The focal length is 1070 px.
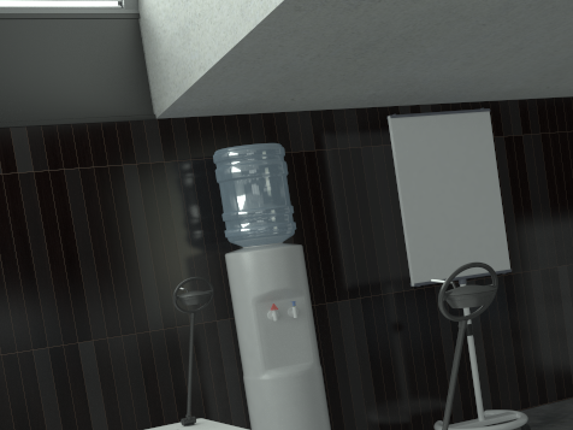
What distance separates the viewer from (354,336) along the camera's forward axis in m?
6.18

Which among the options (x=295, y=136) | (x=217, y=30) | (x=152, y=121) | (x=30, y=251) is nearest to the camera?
(x=217, y=30)

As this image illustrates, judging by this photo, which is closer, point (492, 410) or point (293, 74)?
point (293, 74)

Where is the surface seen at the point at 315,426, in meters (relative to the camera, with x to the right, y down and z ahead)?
(0.15, 1.10, 5.50)

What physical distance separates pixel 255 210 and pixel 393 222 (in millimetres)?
1194

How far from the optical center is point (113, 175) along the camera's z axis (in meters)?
5.61

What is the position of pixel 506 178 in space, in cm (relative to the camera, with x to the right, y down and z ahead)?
(140, -23, 679)

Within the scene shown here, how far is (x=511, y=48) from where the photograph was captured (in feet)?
18.7

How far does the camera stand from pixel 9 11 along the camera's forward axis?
546cm

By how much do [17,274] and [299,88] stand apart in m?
1.72

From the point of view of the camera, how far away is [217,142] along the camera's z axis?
5893 millimetres

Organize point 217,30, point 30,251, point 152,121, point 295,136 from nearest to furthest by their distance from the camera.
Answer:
1. point 217,30
2. point 30,251
3. point 152,121
4. point 295,136

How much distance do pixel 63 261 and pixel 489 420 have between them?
257cm

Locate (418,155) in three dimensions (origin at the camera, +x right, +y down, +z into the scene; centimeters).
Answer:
(74, -33, 603)

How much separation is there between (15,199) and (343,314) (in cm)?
196

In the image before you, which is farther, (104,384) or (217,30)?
(104,384)

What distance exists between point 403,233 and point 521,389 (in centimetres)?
133

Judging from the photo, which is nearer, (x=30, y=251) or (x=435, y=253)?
(x=30, y=251)

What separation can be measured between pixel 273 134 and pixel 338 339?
1.23 meters

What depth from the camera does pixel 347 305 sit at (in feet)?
20.3

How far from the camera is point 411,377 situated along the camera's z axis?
6350 millimetres

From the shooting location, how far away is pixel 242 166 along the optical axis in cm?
548

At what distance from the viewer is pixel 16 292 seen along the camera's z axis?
17.5 feet
